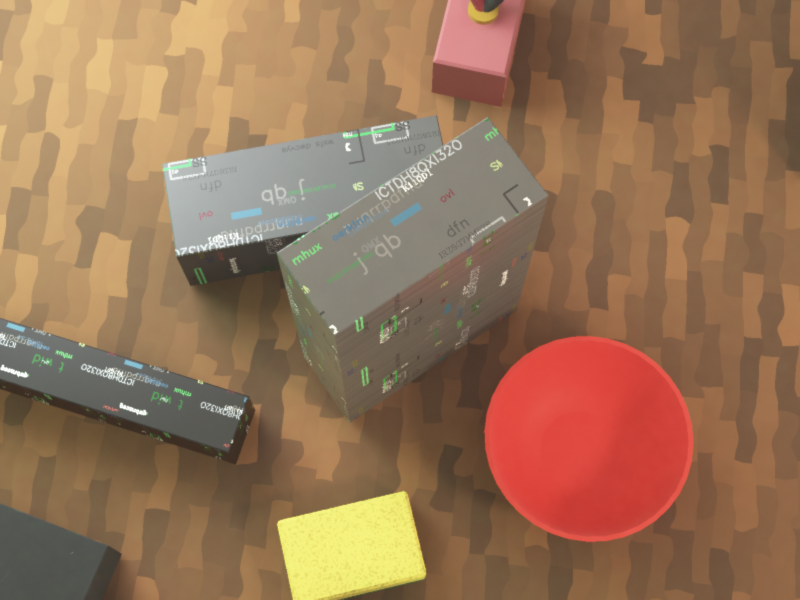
The box seen at (280, 193) appears at a camera distance of 37.4 in.
Going straight from the surface at (312, 79) to the bowl seen at (588, 438) covers 13.2 in.
Relative to the camera, the sponge seen at (352, 549) sits at a depth of 36.2 in.
